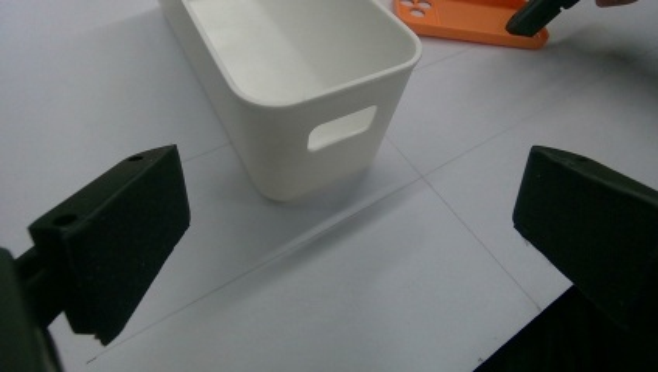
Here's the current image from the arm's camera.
Q: From this vantage point, how far off is the point at 422,92? I need it in metres.
A: 0.29 m
Q: Which is at less depth: the orange case or the point at 232,296?
A: The point at 232,296
